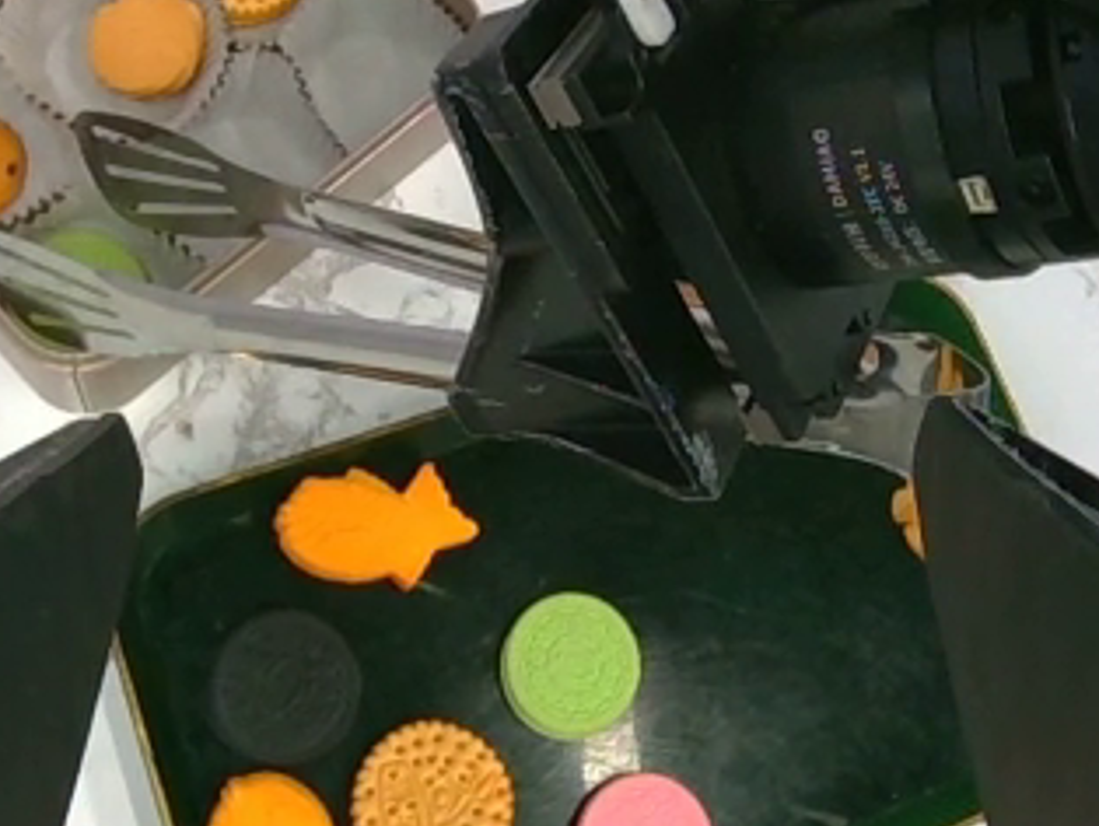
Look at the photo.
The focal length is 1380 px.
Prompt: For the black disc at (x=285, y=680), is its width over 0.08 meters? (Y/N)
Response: N

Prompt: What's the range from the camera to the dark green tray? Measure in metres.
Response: 0.466

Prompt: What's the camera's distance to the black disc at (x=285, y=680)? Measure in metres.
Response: 0.412

